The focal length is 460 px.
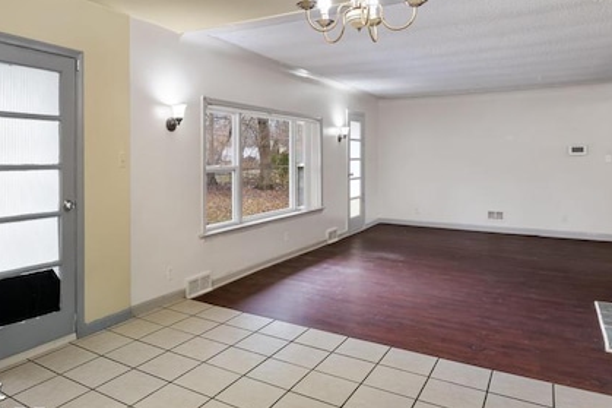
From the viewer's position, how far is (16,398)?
2.41 meters

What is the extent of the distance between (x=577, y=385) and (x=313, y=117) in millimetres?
4308

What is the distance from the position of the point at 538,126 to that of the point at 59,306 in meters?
7.62

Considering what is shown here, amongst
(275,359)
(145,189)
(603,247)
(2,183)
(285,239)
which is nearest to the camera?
(2,183)

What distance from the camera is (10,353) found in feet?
8.96

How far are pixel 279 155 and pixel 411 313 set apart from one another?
2.71 meters

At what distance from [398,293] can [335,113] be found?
130 inches

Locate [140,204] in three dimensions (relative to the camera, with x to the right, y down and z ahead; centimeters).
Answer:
(-137, 0, 365)

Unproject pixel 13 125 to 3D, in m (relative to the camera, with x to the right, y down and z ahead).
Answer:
(-1.86, -0.50, 2.66)

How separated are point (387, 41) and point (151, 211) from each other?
9.13 feet

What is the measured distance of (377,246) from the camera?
6973 millimetres

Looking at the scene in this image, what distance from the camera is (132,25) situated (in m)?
3.42

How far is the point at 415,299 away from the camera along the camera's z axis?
14.9 feet

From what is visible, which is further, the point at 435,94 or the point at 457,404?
the point at 435,94

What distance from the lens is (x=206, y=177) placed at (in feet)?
14.6

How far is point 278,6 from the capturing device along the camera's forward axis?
10.7 ft

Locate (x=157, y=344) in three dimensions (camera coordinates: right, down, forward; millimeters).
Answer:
(-1051, 975, 3186)

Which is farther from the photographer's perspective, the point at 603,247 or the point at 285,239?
the point at 603,247

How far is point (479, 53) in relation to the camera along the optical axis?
16.9 ft

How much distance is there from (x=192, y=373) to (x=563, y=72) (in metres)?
6.15

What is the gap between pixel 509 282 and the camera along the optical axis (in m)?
5.25

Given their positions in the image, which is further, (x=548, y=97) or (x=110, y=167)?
(x=548, y=97)

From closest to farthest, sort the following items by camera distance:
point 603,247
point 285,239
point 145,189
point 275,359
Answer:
point 275,359, point 145,189, point 285,239, point 603,247
